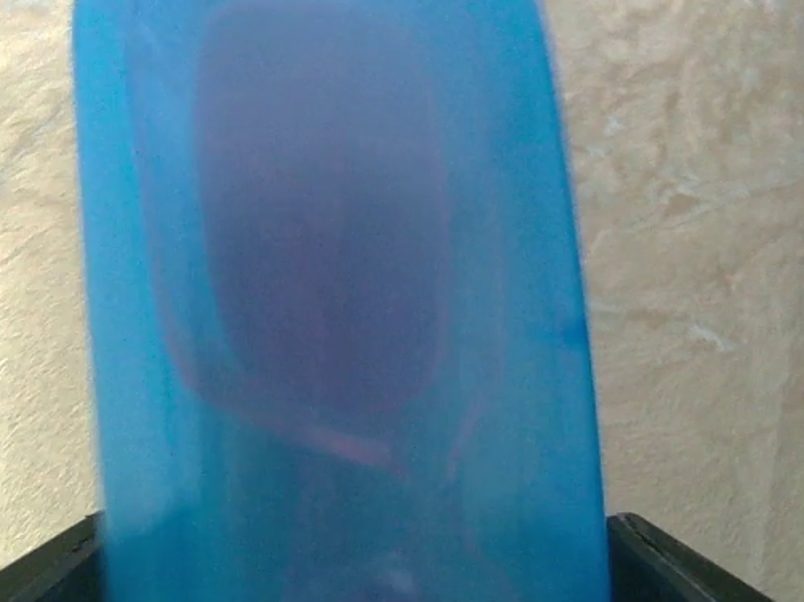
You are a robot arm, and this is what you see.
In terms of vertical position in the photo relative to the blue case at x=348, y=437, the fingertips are further down.
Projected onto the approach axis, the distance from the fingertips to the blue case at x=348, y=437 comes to 0.011 m.
